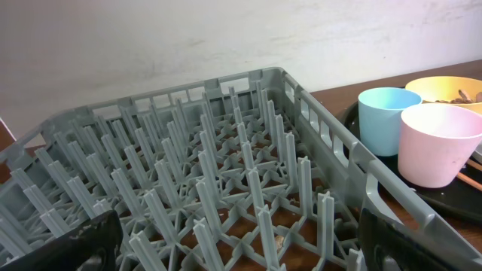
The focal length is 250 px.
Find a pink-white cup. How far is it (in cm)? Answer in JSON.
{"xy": [440, 158], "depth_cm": 26.8}
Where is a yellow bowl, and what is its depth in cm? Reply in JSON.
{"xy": [437, 87], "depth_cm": 45.1}
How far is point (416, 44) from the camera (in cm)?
59.5
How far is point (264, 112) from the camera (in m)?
0.480
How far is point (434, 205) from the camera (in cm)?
27.6
